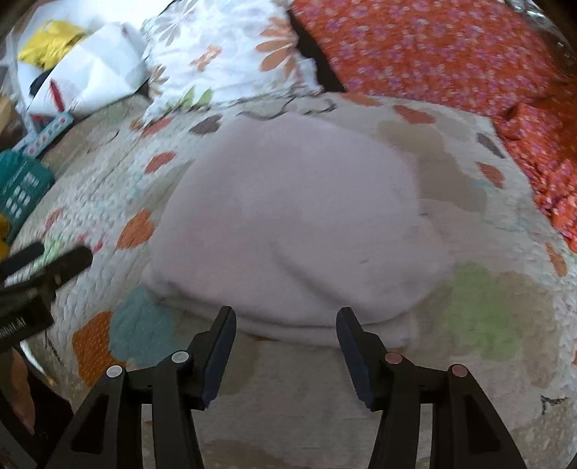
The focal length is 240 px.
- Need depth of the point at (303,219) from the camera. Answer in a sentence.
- The depth of the point at (303,219) is 0.164 metres.
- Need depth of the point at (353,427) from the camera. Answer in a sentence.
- The depth of the point at (353,427) is 0.101 metres.
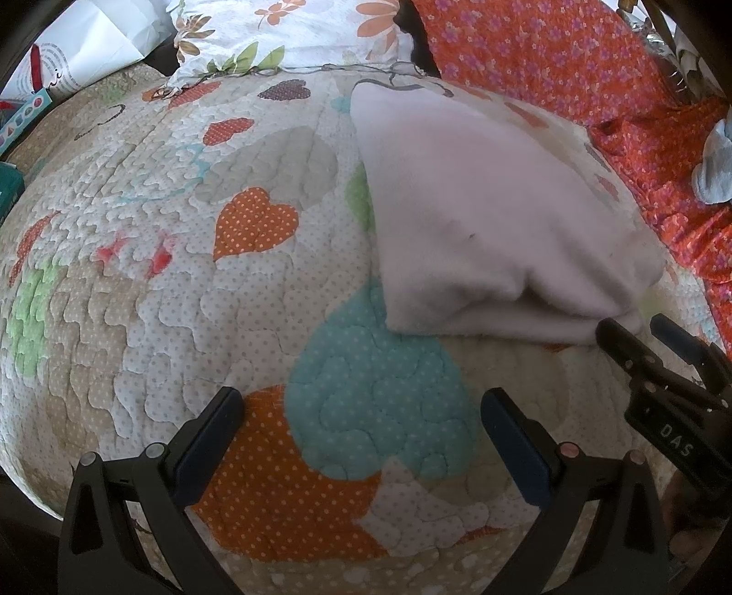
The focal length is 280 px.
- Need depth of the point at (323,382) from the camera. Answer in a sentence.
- The depth of the point at (323,382) is 0.114 metres.
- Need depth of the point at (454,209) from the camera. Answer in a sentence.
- The depth of the point at (454,209) is 0.104 metres.
